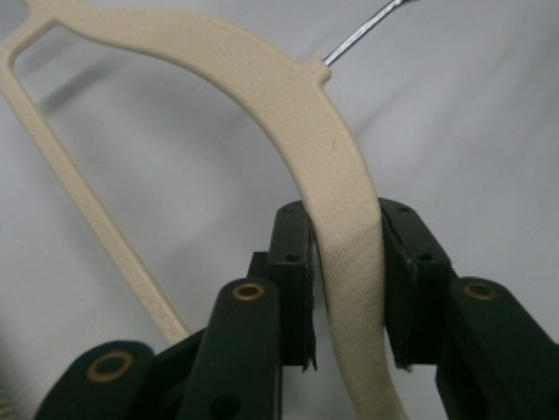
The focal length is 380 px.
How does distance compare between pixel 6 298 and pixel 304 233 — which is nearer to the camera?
pixel 304 233

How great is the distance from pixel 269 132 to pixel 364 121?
0.067 metres

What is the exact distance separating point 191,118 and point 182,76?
0.74 inches

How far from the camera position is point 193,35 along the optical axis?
0.089m

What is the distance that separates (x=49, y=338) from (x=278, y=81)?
0.316ft

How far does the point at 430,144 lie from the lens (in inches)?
5.44

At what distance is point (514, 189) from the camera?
13.2cm

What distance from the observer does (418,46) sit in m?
0.155

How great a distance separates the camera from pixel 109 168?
13.2 cm

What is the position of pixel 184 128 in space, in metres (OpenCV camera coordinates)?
(-0.034, -0.029, 0.138)

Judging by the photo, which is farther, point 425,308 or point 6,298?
point 6,298

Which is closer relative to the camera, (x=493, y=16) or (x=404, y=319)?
(x=404, y=319)

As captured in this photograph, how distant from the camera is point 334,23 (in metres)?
0.158

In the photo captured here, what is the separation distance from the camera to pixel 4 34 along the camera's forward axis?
15.1 cm

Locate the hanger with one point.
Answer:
(318, 132)

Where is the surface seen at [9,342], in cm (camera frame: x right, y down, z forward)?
(-7.6, 3.7, 11.1)

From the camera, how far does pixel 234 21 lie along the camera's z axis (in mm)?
158

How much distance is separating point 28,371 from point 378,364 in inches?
3.74
